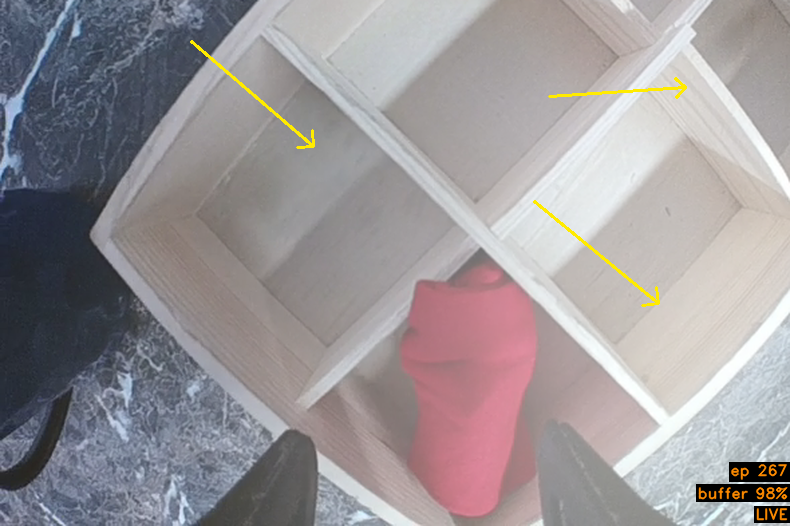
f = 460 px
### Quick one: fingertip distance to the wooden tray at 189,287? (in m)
0.083 m

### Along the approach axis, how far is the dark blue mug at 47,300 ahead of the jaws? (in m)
0.032 m

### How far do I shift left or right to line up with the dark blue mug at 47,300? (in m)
Left: 0.125 m

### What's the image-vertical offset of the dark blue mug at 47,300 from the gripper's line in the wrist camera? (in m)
Up: 0.008 m

